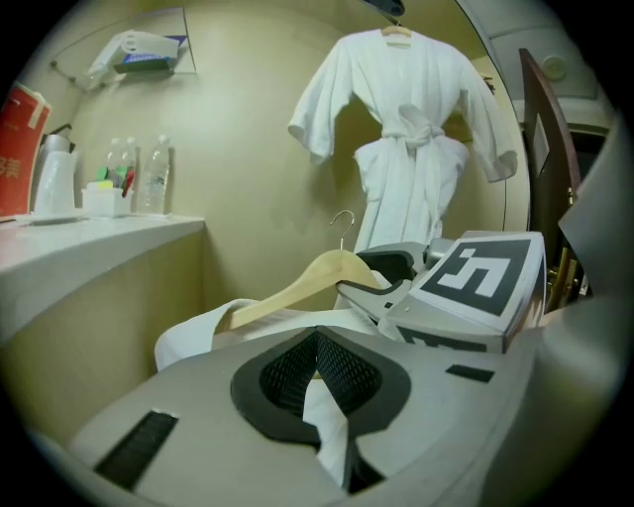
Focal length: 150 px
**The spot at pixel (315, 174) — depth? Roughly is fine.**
about 47 cm

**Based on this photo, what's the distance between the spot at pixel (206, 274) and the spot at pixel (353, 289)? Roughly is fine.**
about 45 cm

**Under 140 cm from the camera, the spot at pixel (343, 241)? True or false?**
true

